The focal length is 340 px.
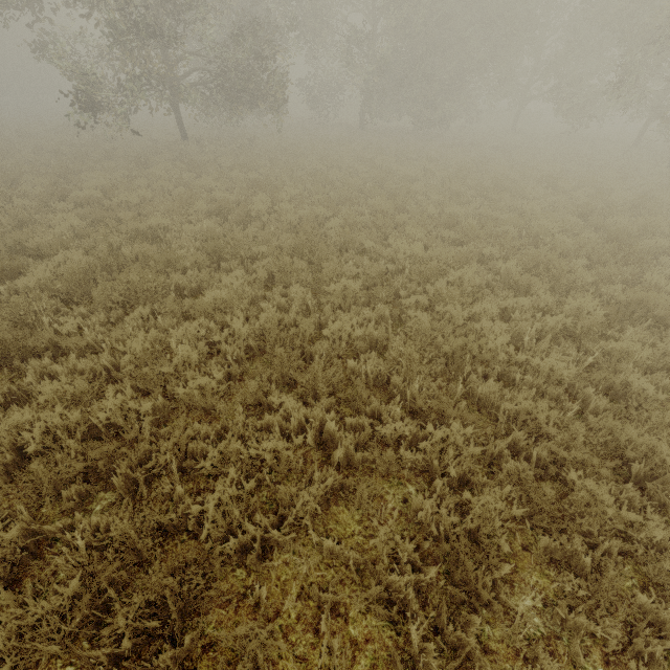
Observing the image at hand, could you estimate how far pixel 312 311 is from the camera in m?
6.01

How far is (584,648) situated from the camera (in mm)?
2541

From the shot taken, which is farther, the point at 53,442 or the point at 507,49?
the point at 507,49

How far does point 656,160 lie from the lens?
17.2m

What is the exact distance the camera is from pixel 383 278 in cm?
673

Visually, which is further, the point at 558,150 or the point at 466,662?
the point at 558,150

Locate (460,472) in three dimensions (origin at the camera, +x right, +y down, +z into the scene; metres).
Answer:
(1.25, 1.38, 3.35)

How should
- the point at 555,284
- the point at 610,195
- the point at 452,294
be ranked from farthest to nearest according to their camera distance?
the point at 610,195 → the point at 555,284 → the point at 452,294

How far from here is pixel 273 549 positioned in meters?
3.04

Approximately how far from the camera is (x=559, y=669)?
235 cm

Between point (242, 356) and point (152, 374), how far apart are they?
1150 mm

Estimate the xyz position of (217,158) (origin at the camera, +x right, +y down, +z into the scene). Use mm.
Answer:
(-5801, -8688, 16500)

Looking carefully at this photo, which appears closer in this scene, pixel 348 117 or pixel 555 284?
pixel 555 284

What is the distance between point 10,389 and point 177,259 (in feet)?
12.7

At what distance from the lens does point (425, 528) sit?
10.2ft

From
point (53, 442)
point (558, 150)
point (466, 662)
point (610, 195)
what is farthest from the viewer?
point (558, 150)

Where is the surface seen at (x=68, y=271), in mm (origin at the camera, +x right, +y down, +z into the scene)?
(-5173, -1230, 6504)

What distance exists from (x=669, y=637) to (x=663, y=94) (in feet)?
95.4

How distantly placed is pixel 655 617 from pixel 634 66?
70.4ft

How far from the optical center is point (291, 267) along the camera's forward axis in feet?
21.2

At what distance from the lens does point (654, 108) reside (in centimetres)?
1864

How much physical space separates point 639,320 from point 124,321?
29.2 ft
